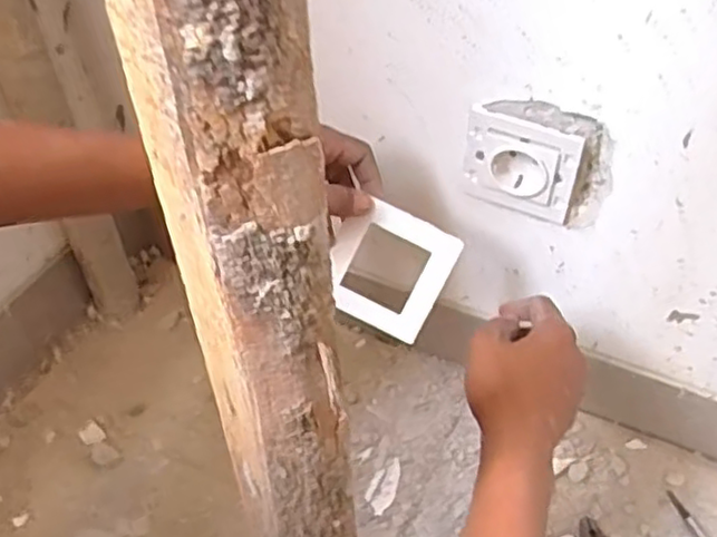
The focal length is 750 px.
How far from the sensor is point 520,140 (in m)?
0.527

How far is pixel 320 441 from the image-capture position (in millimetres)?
335

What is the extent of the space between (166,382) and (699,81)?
0.546 meters

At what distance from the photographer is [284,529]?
15.10 inches

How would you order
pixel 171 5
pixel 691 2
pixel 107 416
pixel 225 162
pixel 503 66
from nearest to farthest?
pixel 171 5 < pixel 225 162 < pixel 691 2 < pixel 503 66 < pixel 107 416

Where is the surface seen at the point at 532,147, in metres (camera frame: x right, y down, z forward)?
(0.124, -0.086, 0.526)

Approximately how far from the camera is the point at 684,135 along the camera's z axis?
0.470m

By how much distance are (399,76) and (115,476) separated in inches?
17.12

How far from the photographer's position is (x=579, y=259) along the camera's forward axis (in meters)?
0.582

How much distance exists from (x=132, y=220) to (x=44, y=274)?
125 millimetres

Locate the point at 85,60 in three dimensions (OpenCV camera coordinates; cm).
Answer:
(-25.1, -19.1, 69.9)

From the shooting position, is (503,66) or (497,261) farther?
(497,261)

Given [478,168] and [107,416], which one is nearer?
[478,168]

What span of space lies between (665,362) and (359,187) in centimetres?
29.8

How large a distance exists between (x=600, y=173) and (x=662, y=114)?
0.236 ft

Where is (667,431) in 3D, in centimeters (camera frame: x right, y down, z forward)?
(28.2, 14.9, 66.9)

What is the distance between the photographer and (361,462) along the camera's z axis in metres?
0.685

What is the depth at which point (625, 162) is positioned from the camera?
50.3cm

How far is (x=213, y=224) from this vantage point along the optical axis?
0.244 metres

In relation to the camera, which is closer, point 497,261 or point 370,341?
point 497,261

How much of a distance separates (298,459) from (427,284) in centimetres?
22.9

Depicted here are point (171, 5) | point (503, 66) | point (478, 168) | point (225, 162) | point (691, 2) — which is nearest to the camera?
point (171, 5)

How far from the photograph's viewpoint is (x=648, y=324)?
59.2cm
